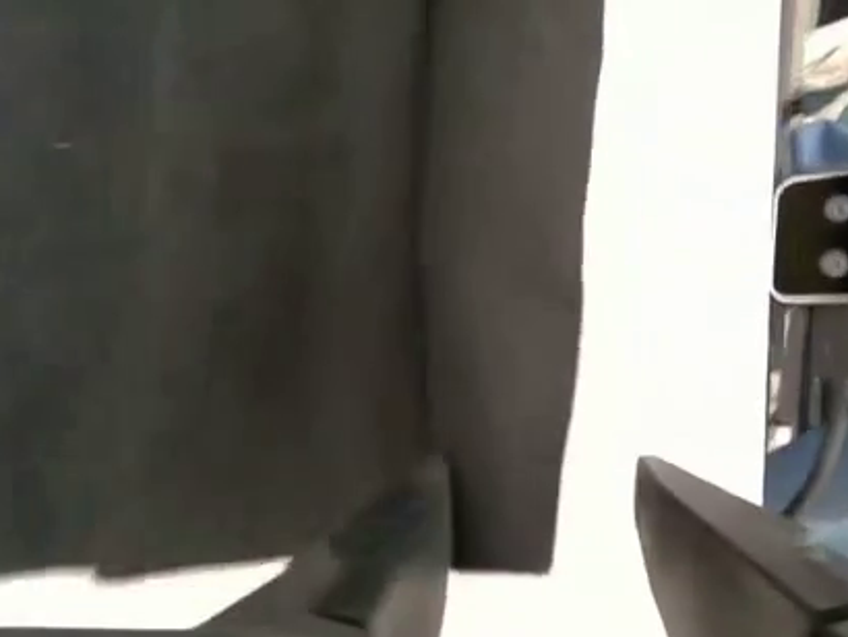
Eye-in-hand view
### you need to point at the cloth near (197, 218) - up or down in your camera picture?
up

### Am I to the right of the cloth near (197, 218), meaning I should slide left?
yes

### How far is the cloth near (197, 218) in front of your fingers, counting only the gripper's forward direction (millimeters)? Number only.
26

